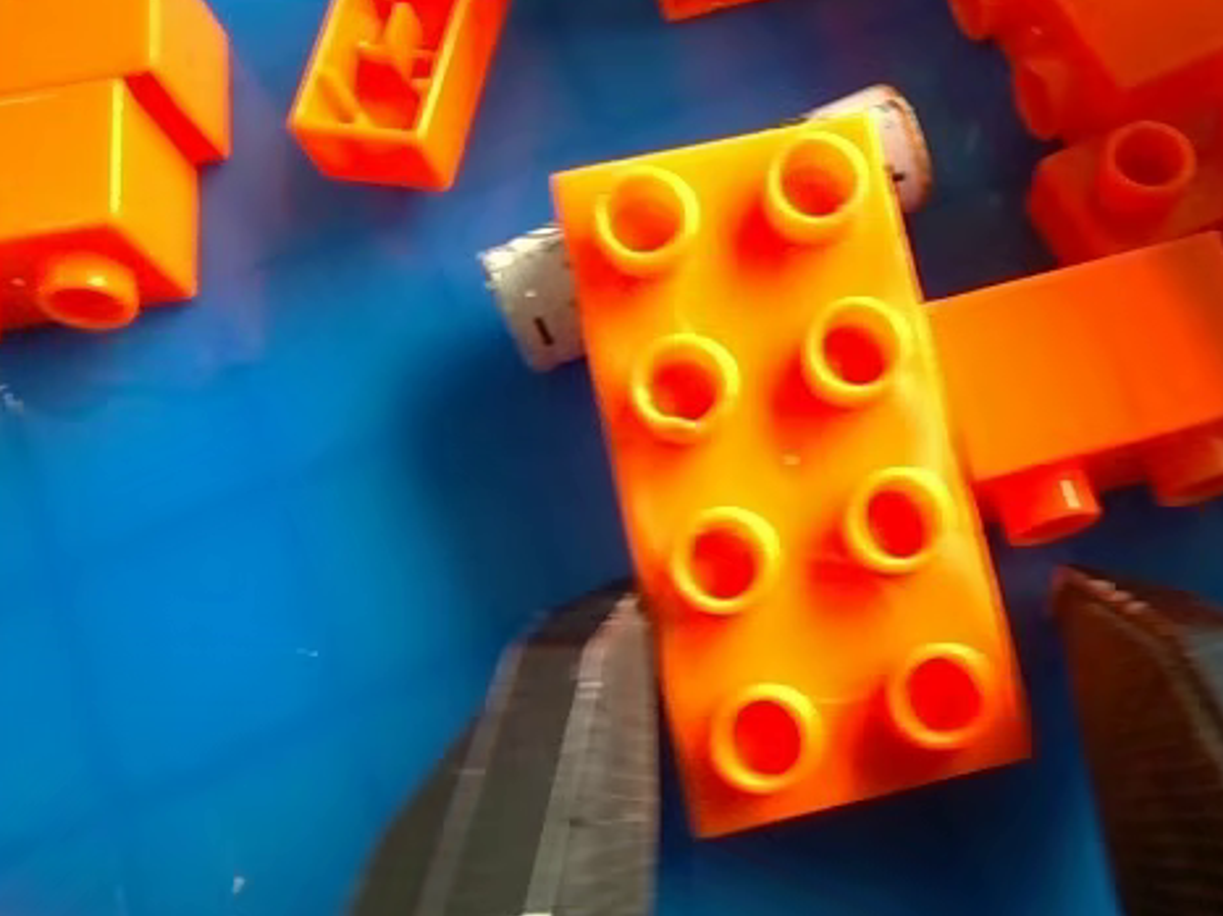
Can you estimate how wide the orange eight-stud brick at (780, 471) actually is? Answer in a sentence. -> Width-wise, the orange eight-stud brick at (780, 471) comes in at 3.1 centimetres.
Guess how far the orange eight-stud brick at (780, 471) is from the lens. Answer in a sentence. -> Along the camera's viewing axis, the orange eight-stud brick at (780, 471) is 9.3 centimetres out.
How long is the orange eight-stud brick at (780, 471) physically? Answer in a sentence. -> The actual length of the orange eight-stud brick at (780, 471) is close to 6.2 centimetres.
